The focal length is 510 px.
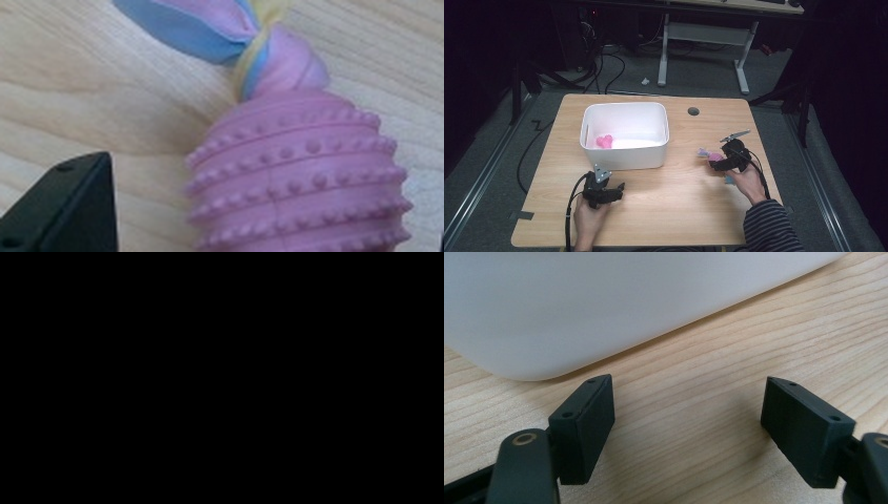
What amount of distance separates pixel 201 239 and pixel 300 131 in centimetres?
3.4

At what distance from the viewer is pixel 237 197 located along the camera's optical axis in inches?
4.33

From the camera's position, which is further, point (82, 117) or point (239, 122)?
point (82, 117)

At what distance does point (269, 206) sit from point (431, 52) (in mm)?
103

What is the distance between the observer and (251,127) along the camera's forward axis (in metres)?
0.117

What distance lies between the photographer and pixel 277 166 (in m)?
0.108

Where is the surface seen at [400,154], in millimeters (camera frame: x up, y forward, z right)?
(-10, 165, 59)

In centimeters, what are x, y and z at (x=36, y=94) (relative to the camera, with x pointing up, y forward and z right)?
(1.0, 17.4, -6.2)

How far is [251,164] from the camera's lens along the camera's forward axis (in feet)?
0.363

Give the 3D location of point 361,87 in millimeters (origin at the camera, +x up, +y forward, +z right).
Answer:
(13, 173, 47)

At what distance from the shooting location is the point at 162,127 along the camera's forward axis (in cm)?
16.9

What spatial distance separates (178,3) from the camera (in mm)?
125

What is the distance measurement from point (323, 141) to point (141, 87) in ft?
0.269

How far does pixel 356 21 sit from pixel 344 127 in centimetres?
8.8

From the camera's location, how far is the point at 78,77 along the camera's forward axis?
0.175 m

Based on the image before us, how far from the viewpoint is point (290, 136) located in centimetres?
11.2

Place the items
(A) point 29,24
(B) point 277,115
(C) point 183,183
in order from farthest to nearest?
(A) point 29,24
(C) point 183,183
(B) point 277,115

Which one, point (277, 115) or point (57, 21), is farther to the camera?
point (57, 21)

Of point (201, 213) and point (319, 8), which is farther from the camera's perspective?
point (319, 8)

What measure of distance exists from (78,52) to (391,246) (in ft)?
0.401

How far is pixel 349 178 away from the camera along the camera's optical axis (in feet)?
0.349

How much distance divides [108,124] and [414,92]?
103 mm

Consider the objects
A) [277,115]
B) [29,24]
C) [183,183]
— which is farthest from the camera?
[29,24]
